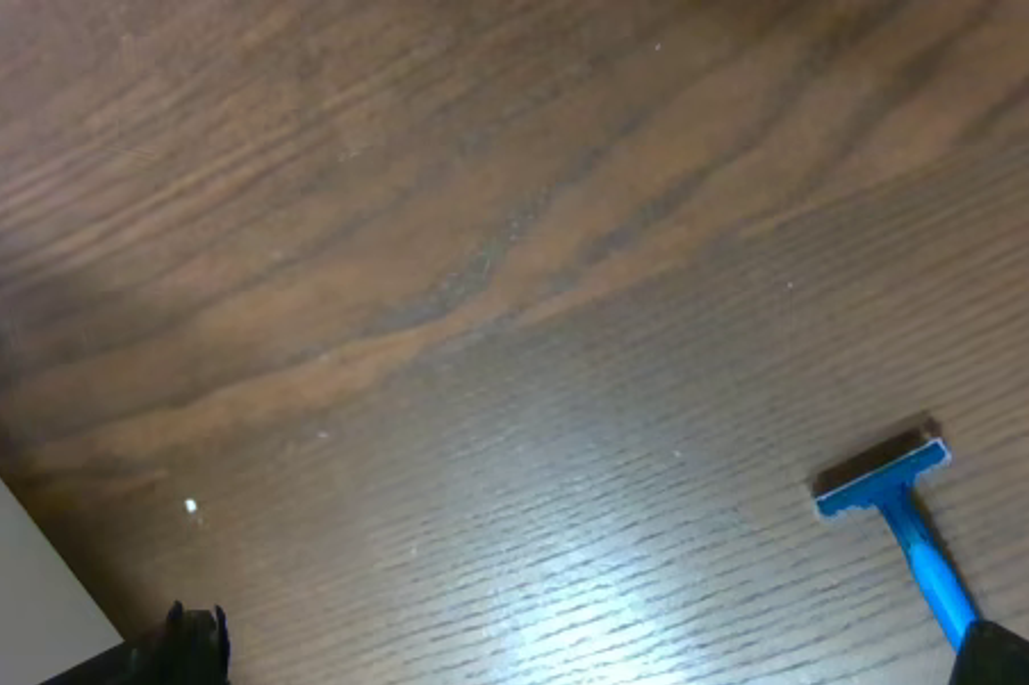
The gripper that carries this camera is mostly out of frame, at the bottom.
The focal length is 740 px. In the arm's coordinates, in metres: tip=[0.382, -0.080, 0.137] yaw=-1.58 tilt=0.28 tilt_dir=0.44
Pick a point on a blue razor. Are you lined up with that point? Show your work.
Blue razor: pixel (873, 481)
Going straight down, the gripper lands at: (643, 432)
Offset right in the image ≈ 0.071 m
Offset up in the image ≈ -0.012 m
Image right, in the arm's axes = (cos(yaw), sin(yaw)) = (cos(-1.58), sin(-1.58)) = (-0.009, -1.000)
Image up, in the arm's axes = (-sin(yaw), cos(yaw)) = (1.000, -0.009)
Move = offset right · image right + offset up · image up = 0.071 · (-0.009, -1.000) + (-0.012) · (1.000, -0.009) = (-0.013, -0.071) m
Target = tip + move = (0.382, -0.080) + (-0.013, -0.071) = (0.369, -0.151) m
Distance to move = √((-0.013)² + (-0.071)²) = 0.072 m
Lined up (within 0.02 m)? 0.072 ≥ 0.02, so no
